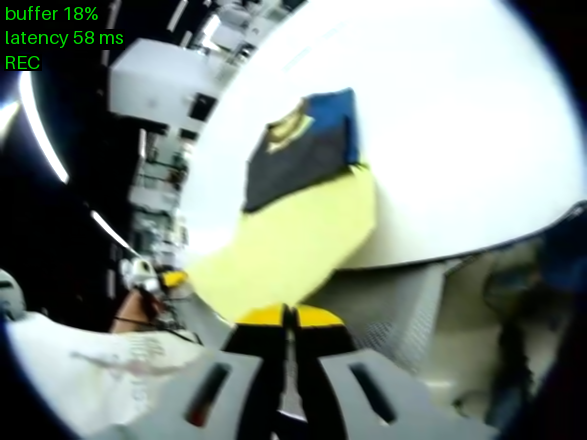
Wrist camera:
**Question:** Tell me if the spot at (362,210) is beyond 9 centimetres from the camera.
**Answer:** yes

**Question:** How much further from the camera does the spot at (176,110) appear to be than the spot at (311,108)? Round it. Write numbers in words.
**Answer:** two hundred twelve centimetres

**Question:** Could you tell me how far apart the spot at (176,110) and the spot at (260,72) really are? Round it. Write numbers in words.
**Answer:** two hundred eighty-one centimetres

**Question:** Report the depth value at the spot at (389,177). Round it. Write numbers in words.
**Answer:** twenty-one centimetres

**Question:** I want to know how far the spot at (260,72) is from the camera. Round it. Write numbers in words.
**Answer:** sixty-three centimetres

